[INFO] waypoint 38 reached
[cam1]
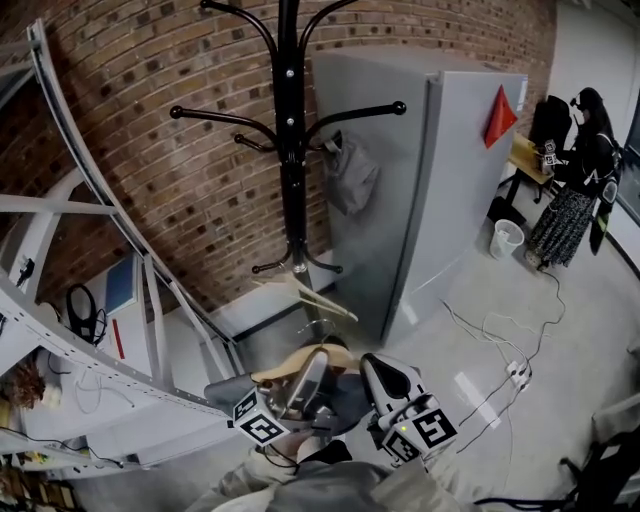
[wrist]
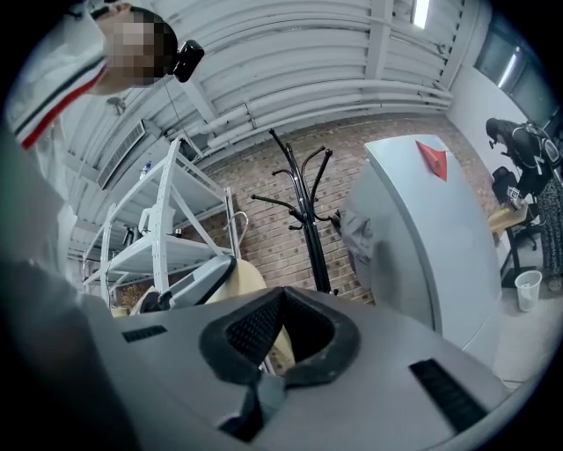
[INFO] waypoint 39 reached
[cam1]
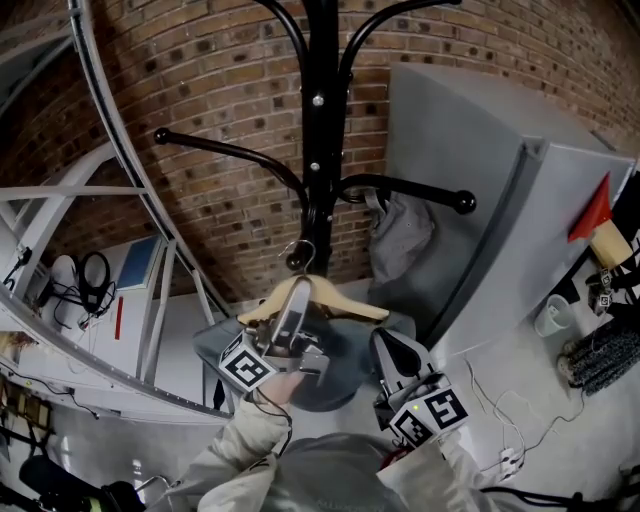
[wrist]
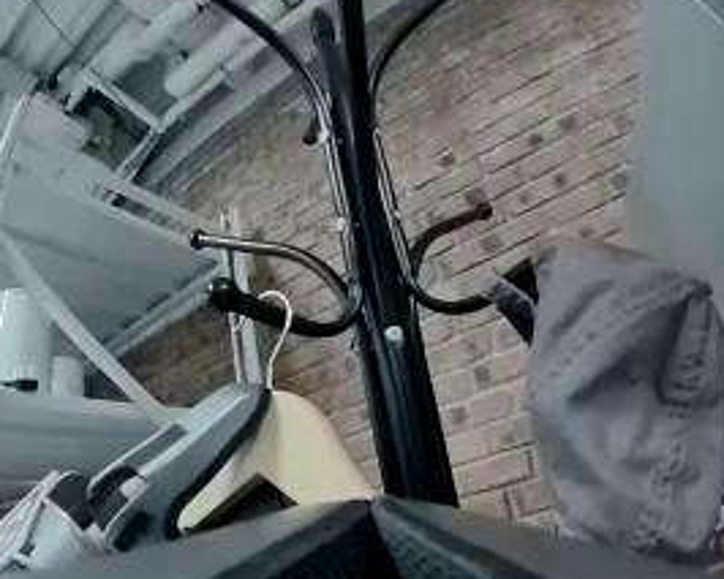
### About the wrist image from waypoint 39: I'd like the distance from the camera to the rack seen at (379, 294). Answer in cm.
30.6 centimetres

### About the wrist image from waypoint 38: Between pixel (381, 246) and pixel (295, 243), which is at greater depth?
pixel (295, 243)

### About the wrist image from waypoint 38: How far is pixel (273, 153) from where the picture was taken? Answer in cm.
128.5 centimetres

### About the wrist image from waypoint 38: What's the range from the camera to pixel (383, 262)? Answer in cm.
53.5 centimetres

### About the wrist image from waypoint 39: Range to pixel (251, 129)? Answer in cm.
139.6 centimetres

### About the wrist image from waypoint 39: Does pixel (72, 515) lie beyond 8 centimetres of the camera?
yes

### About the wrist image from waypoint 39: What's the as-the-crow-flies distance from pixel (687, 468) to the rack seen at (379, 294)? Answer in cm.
22.3 centimetres

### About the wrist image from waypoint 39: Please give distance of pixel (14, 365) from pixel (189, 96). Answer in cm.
103.9 centimetres

